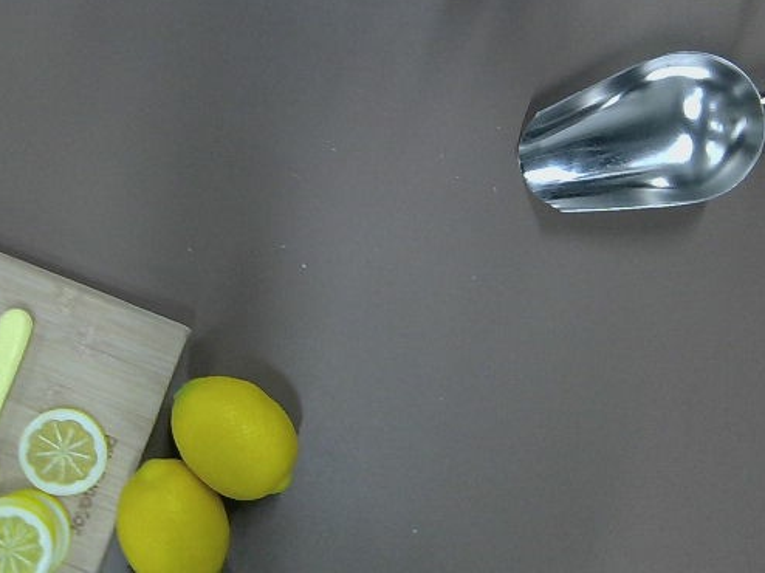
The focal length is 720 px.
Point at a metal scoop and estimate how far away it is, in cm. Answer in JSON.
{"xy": [668, 132], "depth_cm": 47.4}
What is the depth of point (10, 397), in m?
0.478
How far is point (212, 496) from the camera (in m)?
0.460
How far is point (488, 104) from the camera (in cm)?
49.7
